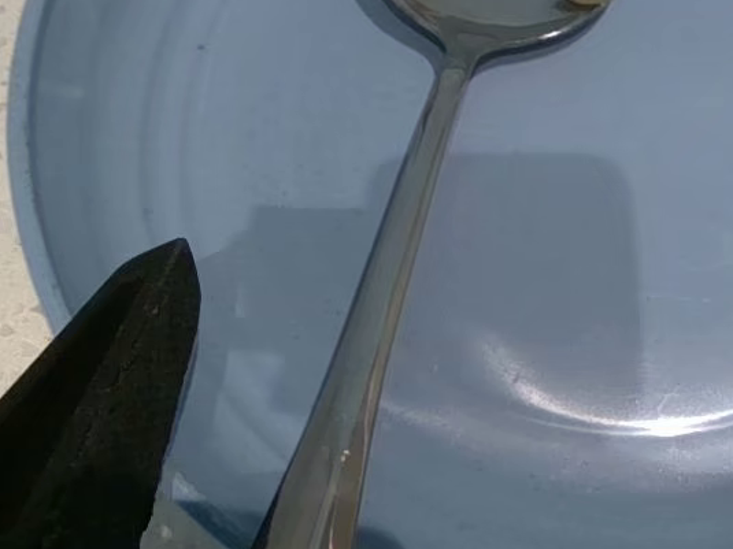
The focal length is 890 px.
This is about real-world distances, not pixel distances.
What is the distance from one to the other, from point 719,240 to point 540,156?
0.035 metres

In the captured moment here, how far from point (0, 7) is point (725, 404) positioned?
164 mm

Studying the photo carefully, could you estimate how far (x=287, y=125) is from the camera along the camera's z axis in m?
0.166

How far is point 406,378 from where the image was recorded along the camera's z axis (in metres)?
0.145

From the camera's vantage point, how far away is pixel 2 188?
0.178 meters

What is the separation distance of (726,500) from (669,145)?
6.5 centimetres

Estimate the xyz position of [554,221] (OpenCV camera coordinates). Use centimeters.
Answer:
(3.3, -0.9, 15.6)

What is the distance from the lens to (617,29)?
16.7cm

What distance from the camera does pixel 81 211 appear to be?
14.6 centimetres

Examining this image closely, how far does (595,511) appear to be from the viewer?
134 mm

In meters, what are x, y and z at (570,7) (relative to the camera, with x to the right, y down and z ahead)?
(0.036, -0.046, 0.155)

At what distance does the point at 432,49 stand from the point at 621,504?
87 millimetres

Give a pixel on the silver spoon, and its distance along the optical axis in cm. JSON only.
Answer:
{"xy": [462, 47], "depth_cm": 15.9}

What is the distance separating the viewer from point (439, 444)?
0.141 metres

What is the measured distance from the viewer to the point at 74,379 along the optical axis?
3.54 inches
